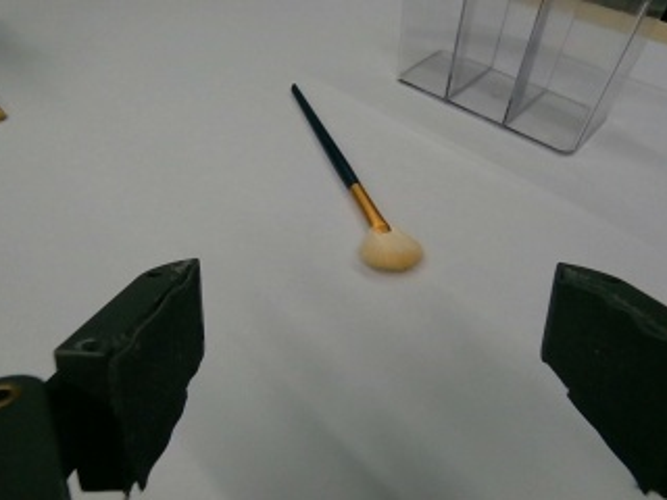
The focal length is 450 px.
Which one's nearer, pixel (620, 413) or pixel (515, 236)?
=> Pixel (620, 413)
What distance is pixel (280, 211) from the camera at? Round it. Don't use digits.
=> Twenty-three centimetres
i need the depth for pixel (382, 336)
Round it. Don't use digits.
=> Nineteen centimetres
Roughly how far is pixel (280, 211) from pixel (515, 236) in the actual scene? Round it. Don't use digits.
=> Twelve centimetres
